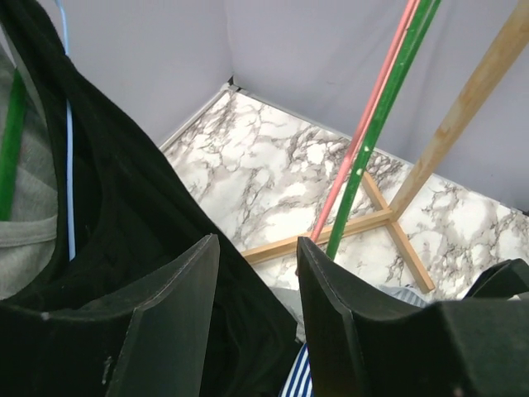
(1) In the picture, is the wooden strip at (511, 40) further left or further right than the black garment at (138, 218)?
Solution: right
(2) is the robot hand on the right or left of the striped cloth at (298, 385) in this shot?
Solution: left
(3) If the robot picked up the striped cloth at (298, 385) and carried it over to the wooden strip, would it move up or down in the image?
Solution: up
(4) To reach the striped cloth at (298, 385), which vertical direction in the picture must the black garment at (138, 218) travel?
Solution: down
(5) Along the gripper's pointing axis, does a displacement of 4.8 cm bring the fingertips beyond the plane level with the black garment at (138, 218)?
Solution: nope
